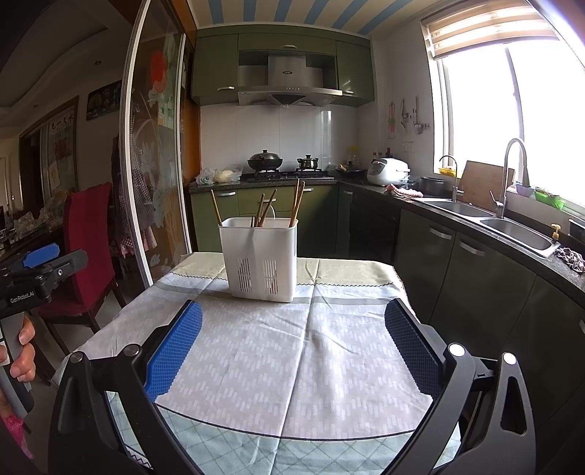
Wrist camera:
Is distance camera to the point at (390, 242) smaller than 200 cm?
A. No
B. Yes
B.
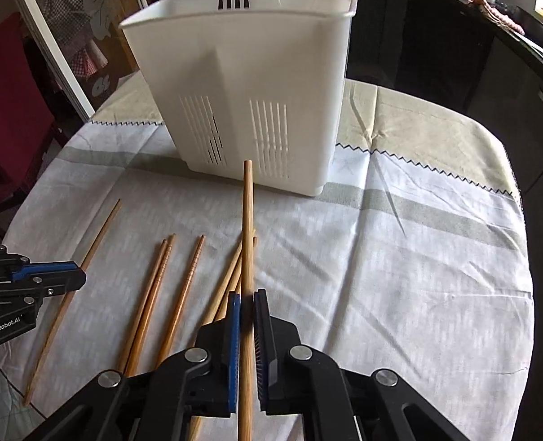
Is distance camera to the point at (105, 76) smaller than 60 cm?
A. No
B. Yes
A.
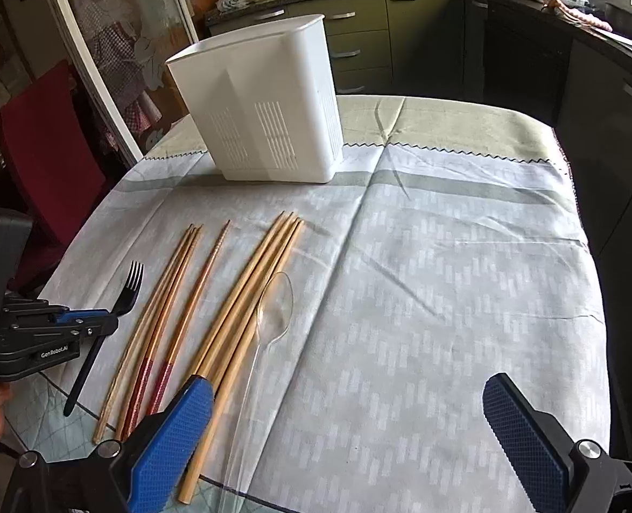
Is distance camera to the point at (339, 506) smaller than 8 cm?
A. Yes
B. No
B.
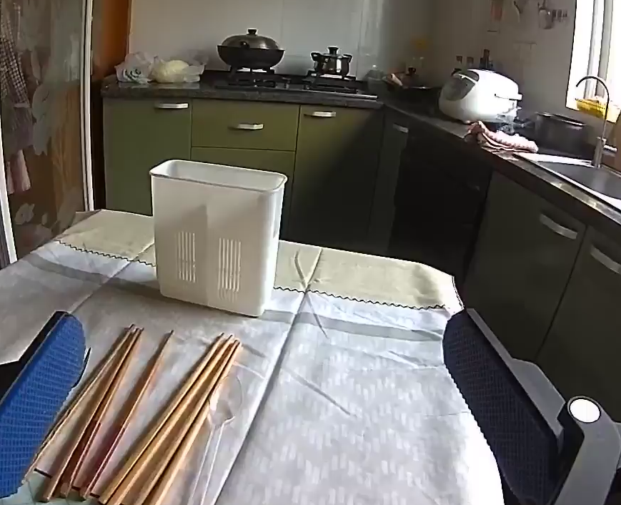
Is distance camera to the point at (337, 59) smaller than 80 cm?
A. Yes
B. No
B.
